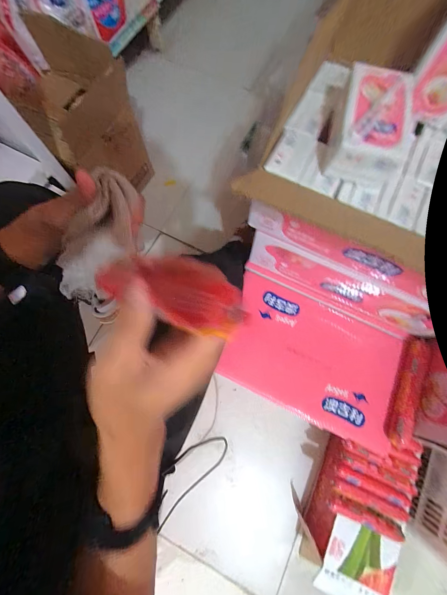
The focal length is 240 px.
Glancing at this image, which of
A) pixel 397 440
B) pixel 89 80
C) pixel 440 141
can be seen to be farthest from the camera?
pixel 89 80

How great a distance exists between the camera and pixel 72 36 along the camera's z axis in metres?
0.651

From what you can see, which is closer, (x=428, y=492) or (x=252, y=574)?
(x=428, y=492)

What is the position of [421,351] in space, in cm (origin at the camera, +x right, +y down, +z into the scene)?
(34.1, 9.4, 41.6)

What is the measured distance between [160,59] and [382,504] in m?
1.783

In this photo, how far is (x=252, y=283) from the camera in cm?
47.8

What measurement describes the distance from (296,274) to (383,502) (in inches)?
22.60

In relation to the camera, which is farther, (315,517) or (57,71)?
(57,71)

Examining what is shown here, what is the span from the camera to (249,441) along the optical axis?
0.717m

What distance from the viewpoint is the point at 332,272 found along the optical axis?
0.380m

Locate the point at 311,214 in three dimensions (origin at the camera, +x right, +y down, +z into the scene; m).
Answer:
(0.106, -0.100, 0.292)

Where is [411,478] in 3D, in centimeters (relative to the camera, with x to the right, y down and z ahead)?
(44.1, 42.4, 56.5)

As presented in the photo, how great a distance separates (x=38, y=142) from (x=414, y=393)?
2.980ft

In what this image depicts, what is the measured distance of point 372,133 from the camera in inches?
9.09

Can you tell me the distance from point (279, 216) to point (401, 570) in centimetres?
97.4

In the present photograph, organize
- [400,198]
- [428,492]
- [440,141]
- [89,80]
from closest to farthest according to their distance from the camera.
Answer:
[400,198] < [440,141] < [428,492] < [89,80]

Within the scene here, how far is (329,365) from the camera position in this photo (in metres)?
0.438

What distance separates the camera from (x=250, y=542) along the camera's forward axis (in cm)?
65.2

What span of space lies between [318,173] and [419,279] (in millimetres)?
185

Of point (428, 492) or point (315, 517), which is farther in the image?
point (315, 517)

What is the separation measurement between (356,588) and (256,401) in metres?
0.430

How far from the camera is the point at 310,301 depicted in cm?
47.6

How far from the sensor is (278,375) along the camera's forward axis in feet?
1.442
